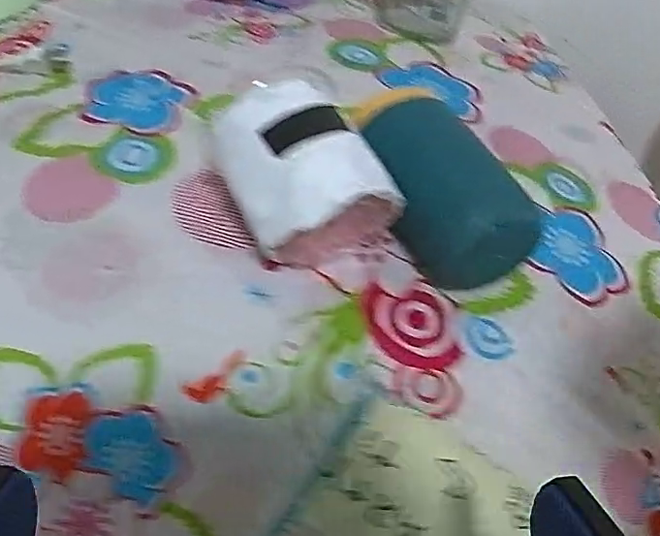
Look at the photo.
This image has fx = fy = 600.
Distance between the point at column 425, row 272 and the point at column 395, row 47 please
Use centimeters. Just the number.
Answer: 27
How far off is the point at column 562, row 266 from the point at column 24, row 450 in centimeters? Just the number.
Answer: 29
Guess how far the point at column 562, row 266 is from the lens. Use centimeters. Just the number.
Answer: 33
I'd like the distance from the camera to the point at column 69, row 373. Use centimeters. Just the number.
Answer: 23
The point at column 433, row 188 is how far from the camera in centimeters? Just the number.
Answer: 28
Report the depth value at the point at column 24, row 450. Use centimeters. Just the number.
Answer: 20
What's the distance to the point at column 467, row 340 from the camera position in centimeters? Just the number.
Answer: 28
